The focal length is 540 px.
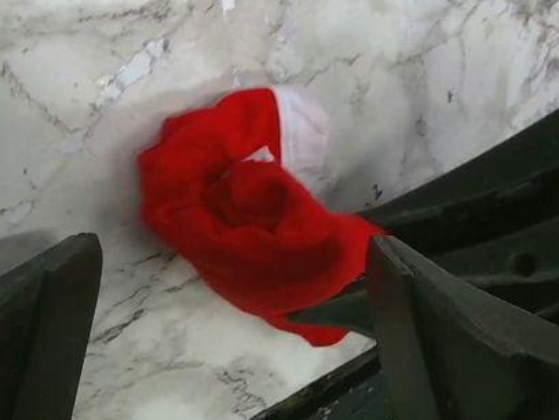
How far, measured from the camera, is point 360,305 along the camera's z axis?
0.640 ft

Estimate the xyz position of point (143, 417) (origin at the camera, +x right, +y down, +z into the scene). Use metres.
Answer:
(-0.050, 0.076, 0.200)

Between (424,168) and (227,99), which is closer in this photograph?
(227,99)

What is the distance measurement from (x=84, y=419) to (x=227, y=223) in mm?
82

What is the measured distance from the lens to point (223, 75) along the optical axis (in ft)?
0.610

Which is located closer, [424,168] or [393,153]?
[393,153]

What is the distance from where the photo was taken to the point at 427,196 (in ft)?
0.672

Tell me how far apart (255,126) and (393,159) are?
0.117 metres

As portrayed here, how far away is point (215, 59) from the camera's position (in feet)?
0.597

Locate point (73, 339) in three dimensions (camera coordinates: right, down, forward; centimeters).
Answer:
(-4.8, 3.0, 12.6)

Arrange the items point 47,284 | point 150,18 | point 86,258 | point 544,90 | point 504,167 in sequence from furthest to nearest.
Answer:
point 544,90, point 504,167, point 150,18, point 86,258, point 47,284

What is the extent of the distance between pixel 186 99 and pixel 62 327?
0.088m

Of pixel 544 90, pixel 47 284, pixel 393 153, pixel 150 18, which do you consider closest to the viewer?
pixel 47 284

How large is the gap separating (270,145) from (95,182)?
0.061 metres

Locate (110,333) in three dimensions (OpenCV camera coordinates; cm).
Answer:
(-5.6, 4.1, 18.0)

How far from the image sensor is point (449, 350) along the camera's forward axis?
8.9cm

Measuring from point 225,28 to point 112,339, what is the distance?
0.368 feet

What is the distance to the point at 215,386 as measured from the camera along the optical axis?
0.735 ft

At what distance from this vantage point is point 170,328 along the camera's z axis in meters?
0.198

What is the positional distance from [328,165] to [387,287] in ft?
0.392

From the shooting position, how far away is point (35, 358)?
10.4cm

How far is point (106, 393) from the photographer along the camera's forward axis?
0.606ft

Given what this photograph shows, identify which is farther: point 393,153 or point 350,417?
point 350,417
